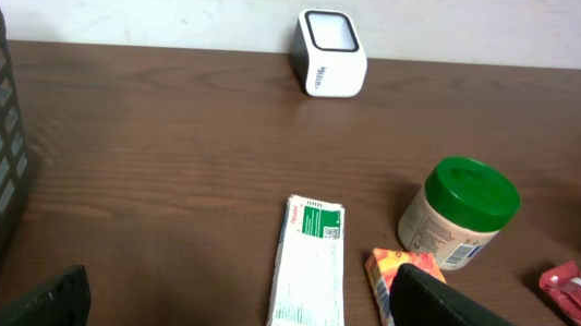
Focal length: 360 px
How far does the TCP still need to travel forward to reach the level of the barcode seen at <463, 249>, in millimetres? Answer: 156 millimetres.
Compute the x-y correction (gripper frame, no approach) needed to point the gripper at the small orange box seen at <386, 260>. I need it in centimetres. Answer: In the tool frame, pointing the fingers straight at the small orange box seen at <386, 260> calls for a shift of 11.9 centimetres right and 12.9 centimetres down.
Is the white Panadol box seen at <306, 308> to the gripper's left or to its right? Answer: Right, as far as I can tell.
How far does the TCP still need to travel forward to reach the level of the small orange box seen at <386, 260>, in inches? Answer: About 5.9 inches.
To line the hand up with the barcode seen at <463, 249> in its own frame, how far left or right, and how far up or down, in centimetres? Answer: The in-plane displacement from the gripper axis to the barcode seen at <463, 249> amounts to 18.4 centimetres right and 12.2 centimetres down.
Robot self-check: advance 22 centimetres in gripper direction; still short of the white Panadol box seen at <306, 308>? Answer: No.
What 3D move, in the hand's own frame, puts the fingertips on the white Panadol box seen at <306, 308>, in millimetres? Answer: Move the gripper 49 millimetres right, 138 millimetres down and 111 millimetres forward.
